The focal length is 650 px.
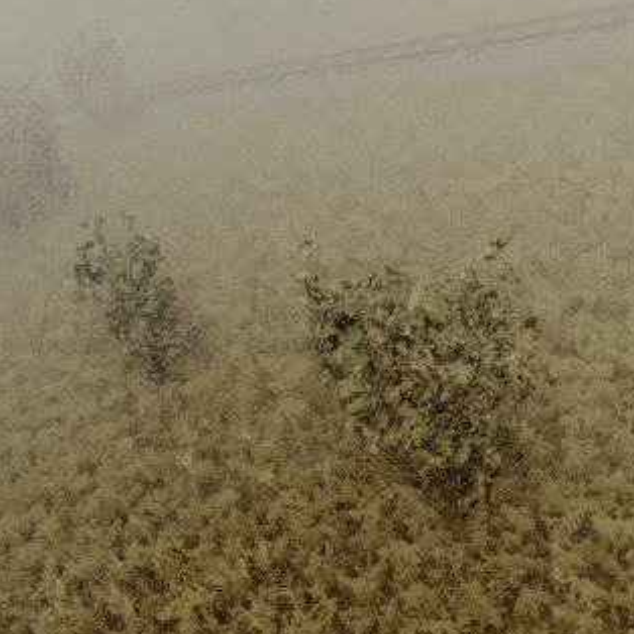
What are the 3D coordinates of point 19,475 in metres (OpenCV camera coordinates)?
(-6.12, 3.27, 12.65)

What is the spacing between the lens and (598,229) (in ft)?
45.4

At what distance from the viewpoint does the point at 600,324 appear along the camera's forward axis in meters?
11.3

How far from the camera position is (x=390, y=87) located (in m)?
23.9

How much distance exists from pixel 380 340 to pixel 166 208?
14.2m

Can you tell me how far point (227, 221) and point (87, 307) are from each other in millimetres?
5305

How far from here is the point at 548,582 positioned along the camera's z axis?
26.8 ft

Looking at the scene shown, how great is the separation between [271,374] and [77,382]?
4.79m

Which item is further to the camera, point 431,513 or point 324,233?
point 324,233

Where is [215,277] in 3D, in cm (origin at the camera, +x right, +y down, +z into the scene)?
(-264, -93, 1655)

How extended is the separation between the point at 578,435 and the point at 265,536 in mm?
5050

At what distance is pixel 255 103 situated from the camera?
1068 inches

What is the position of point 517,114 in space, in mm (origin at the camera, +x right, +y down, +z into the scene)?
(5632, -5631, 19423)

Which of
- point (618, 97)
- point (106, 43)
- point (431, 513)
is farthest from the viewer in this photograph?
point (106, 43)

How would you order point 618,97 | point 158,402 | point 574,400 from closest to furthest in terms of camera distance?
point 574,400, point 158,402, point 618,97

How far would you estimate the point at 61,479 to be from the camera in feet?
38.0

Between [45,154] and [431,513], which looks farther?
[45,154]

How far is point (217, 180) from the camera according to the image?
70.9 feet

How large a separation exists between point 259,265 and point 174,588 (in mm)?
9607

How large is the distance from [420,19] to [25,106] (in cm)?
1739

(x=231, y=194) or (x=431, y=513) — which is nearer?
(x=431, y=513)

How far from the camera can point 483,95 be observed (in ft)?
71.1

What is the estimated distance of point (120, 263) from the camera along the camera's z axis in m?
12.3
